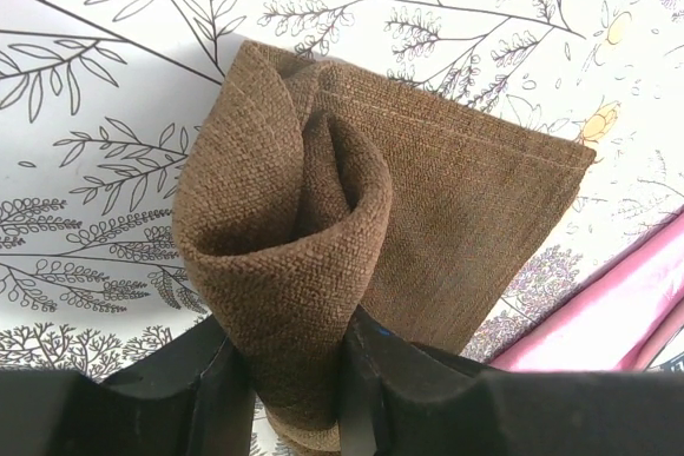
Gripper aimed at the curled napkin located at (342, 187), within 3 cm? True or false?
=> false
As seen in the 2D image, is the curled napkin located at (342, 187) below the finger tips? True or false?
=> false
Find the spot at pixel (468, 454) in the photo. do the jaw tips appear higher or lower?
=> higher
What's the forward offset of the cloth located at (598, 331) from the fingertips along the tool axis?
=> around 6.3 cm
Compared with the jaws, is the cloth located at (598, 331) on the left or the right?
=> right
